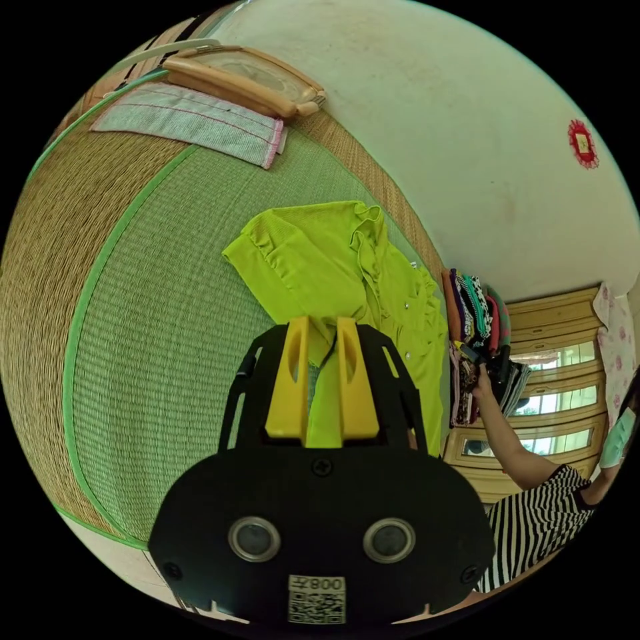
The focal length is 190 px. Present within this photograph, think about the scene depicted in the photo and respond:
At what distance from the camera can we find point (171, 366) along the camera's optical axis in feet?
0.582

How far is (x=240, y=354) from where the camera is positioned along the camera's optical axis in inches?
9.72

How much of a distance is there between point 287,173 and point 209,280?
307 millimetres

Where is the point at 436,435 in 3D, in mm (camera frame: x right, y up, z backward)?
(571, -549, -731)

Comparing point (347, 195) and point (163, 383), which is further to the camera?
point (347, 195)

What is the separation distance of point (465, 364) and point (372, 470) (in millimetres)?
1434

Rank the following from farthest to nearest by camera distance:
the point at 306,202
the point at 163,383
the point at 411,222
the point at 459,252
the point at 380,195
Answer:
the point at 459,252 > the point at 411,222 > the point at 380,195 > the point at 306,202 > the point at 163,383

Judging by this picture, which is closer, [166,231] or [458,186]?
[166,231]

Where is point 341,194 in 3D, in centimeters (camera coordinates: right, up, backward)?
(5.5, 36.7, -45.1)

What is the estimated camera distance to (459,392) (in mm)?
1026

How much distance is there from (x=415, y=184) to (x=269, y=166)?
35.71 inches

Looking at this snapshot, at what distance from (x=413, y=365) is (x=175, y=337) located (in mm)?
675

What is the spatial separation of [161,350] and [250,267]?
15.6 cm

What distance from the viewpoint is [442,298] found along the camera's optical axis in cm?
109.9

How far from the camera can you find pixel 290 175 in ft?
1.110

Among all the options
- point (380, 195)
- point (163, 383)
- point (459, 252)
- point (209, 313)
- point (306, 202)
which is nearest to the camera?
point (163, 383)

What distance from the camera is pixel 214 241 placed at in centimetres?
23.3

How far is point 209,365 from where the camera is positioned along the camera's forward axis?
0.214 meters

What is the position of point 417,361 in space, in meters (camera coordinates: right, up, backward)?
(0.366, -0.139, -0.649)

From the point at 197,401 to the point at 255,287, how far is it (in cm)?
16.9

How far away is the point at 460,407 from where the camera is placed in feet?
3.271

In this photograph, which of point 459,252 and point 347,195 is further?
point 459,252

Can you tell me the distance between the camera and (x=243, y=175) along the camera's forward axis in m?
0.265
